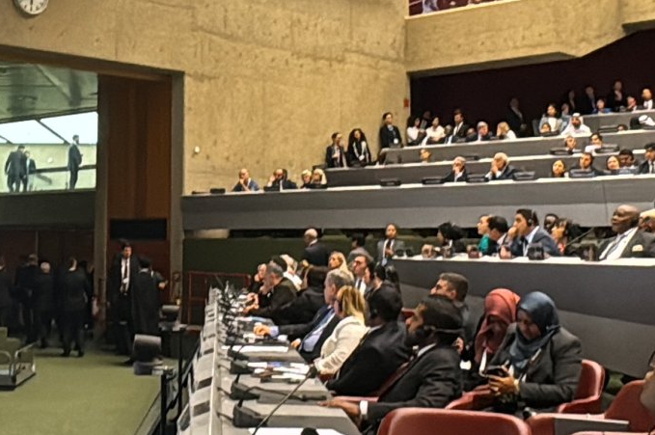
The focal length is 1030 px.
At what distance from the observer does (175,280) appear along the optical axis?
15.1 meters

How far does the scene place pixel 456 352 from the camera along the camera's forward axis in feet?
15.0

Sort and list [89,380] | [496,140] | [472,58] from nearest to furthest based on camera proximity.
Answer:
1. [89,380]
2. [496,140]
3. [472,58]

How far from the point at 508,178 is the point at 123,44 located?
5772 mm

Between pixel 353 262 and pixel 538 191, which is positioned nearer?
pixel 353 262

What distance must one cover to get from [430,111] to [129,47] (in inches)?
282

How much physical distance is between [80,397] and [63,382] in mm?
1177

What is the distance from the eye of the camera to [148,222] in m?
15.5

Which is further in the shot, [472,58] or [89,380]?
[472,58]

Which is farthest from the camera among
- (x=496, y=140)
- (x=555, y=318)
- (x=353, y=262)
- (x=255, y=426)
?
(x=496, y=140)

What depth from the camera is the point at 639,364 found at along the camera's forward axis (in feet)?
16.9

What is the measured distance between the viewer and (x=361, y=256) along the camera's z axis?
796 cm

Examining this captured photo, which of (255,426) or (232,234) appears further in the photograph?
(232,234)

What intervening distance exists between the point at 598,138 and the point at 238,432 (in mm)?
11302

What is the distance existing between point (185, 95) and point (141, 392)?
20.6 feet

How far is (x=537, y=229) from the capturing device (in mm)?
8137

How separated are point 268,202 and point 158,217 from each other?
2.07 metres

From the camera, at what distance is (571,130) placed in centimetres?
1419

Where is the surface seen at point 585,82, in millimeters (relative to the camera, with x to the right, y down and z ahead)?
(4713, -2498, 19176)

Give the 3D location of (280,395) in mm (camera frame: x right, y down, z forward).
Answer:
(-173, 633, 3787)

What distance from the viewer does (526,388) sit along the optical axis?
4.26 meters

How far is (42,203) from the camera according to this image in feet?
62.3

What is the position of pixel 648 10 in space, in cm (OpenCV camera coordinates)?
(519, -337, 1685)
